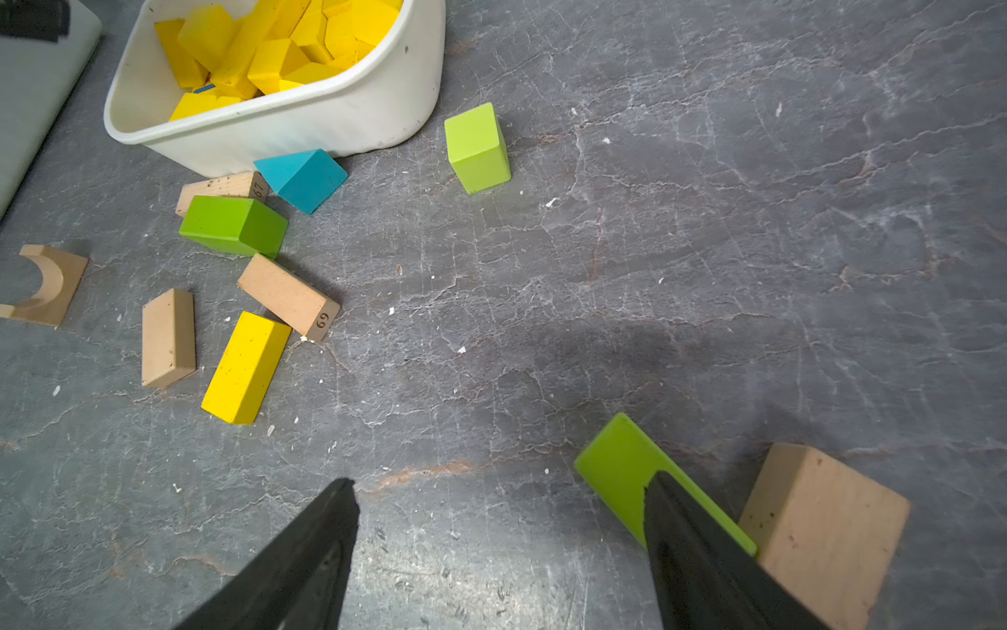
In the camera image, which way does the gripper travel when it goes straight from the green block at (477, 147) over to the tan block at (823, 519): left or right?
Right.

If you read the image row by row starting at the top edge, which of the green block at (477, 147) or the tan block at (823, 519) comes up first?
The green block.

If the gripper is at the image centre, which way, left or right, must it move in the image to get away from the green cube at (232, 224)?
Right.

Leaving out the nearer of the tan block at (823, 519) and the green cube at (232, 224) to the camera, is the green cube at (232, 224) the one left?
Yes.

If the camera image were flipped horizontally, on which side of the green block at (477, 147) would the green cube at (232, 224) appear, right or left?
Right.

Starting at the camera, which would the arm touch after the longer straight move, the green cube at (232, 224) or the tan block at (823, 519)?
The green cube.

